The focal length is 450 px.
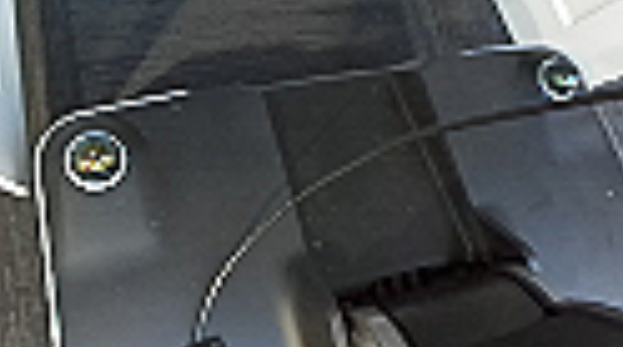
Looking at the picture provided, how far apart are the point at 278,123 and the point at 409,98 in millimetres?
167

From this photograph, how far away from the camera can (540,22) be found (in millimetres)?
794

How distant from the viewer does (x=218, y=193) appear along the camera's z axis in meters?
0.427

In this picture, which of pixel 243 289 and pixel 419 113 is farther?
pixel 419 113

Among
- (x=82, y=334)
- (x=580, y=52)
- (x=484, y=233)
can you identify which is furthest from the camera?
(x=580, y=52)

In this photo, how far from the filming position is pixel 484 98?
55.8 centimetres

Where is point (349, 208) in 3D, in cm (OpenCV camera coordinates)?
(4.0, 3.8, 49.4)

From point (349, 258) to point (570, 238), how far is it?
0.257 meters

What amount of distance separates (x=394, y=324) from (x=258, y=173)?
18.7 centimetres

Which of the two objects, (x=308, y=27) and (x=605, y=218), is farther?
(x=308, y=27)

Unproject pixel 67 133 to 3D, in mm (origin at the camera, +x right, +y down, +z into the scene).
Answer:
(-222, -37, 395)

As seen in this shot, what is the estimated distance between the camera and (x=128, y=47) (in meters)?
0.711

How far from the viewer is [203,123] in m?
0.446

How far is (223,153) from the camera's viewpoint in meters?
0.442

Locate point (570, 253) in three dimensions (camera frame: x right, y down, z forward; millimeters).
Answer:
(284, 89, 522)

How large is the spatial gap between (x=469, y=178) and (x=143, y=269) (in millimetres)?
355

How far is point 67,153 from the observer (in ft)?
1.269

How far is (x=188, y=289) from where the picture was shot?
15.43 inches

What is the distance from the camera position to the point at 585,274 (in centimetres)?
52.0

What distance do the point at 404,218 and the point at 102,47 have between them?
53.9 centimetres

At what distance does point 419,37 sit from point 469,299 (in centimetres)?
61.6

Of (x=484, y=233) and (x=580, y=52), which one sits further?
(x=580, y=52)

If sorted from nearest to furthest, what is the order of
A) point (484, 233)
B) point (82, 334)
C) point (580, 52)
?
point (82, 334) → point (484, 233) → point (580, 52)
